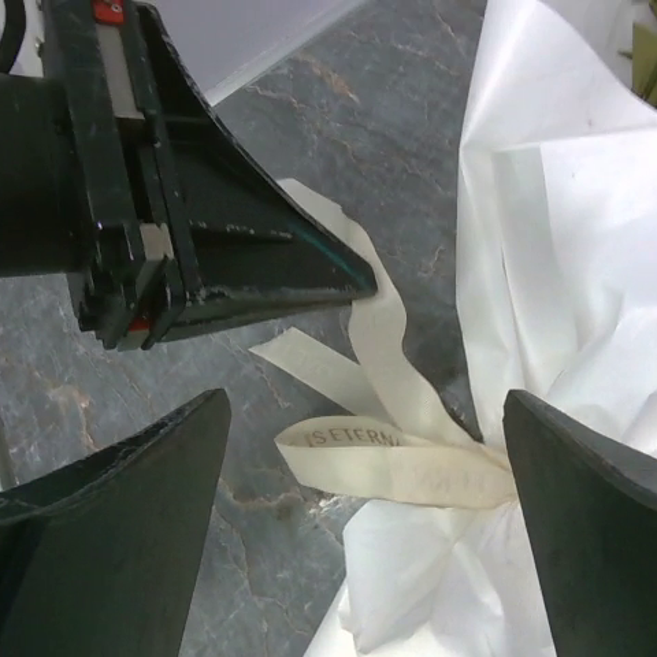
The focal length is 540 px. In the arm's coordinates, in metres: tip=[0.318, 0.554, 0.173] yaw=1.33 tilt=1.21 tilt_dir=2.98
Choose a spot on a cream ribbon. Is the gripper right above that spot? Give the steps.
Cream ribbon: pixel (397, 451)
Spot straight below the gripper: (419, 448)
Error right in the picture: about -0.010 m
Error up in the picture: about 0.000 m
Picture right, in the arm's axes = (cos(yaw), sin(yaw)) = (cos(1.33), sin(1.33)) = (0.238, 0.971)
Picture up, in the arm's axes = (-sin(yaw), cos(yaw)) = (-0.971, 0.238)
Move = error right * picture right + error up * picture up = -0.010 * (0.238, 0.971) + 0.000 * (-0.971, 0.238) = (-0.002, -0.010) m
New position = tip + move = (0.318, 0.554) + (-0.002, -0.010) = (0.316, 0.544) m
Distance to move = sqrt((-0.002)^2 + (-0.010)^2) = 0.010 m
Lined up (within 0.02 m)? 0.010 < 0.02, so yes
